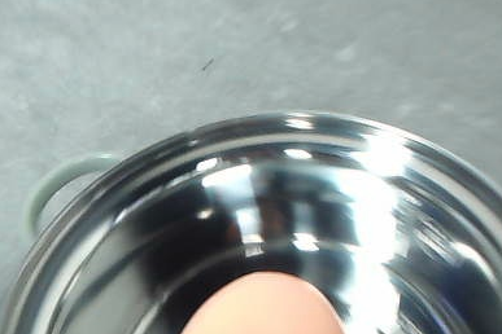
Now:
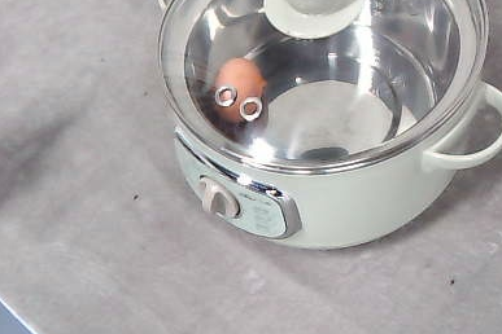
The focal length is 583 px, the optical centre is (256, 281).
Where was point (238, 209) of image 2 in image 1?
out of view
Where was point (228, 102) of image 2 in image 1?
out of view
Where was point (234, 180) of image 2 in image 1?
out of view
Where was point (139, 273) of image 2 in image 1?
out of view
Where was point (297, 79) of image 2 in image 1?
hidden
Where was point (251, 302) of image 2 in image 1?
out of view
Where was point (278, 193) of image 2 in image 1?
out of view
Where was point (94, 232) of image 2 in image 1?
out of view
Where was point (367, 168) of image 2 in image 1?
out of view
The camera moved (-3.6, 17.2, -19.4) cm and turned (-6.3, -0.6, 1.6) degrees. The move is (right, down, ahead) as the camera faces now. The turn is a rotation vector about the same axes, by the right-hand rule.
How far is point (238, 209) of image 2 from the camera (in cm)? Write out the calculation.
Match in image 1: out of view, so can't triangulate
Depth by eye ≈ 44.7 cm
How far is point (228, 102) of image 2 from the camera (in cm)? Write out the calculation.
Match in image 1: out of view, so can't triangulate
Depth by eye ≈ 41.3 cm
